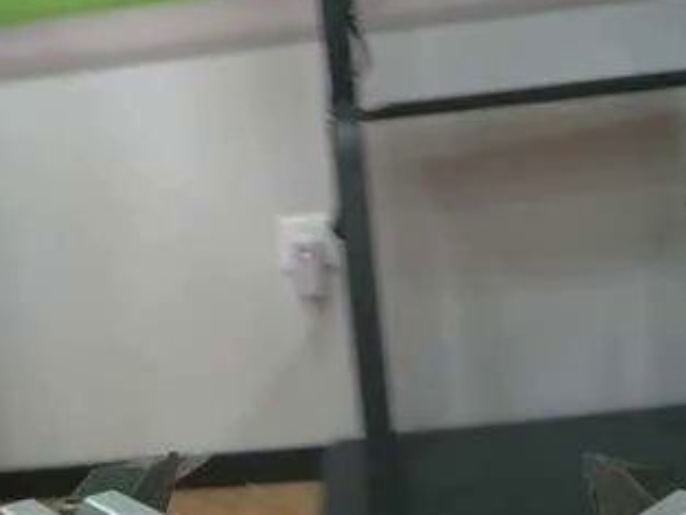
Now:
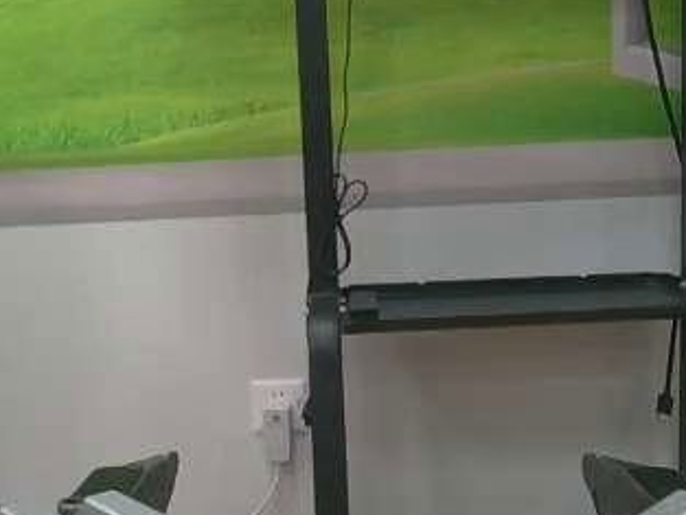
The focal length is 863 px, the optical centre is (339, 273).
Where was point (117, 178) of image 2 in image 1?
[131, 21]
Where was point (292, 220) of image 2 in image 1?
[308, 49]
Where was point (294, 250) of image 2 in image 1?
[313, 81]
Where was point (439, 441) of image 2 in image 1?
[472, 268]
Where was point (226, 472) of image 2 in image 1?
[260, 314]
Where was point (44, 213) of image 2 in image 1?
[62, 63]
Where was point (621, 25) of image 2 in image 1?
out of view
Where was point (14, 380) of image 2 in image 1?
[44, 236]
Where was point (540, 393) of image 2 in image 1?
[571, 211]
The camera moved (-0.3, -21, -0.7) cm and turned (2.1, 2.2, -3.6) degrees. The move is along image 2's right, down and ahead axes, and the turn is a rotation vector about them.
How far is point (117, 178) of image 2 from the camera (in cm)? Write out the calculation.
In image 1: (131, 21)
Lens distortion: small
With the camera's turn undone = (131, 21) rotated by (-2.1, -2.2, 3.6) degrees = (113, 39)
Disparity in y = 39 - 178 = -139 px
Pixels from centre = 39 - 273 = -234 px
Depth = (focal length · move down - pixels from centre · move ahead) / disparity = (863 · (-21) - (-234) · (-0.7)) / (-139) = (-18123 - 163.8) / (-139) = -18286.8 / (-139) = 131.6 cm
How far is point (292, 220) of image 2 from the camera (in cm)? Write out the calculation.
In image 1: (308, 49)
Lens distortion: small
With the camera's turn undone = (308, 49) rotated by (-2.1, -2.2, 3.6) degrees = (288, 80)
Disparity in y = 80 - 220 = -140 px
Pixels from centre = 80 - 273 = -193 px
Depth = (focal length · move down - pixels from centre · move ahead) / disparity = (863 · (-21) - (-193) · (-0.7)) / (-140) = (-18123 - 135.1) / (-140) = -18258.1 / (-140) = 130.4 cm
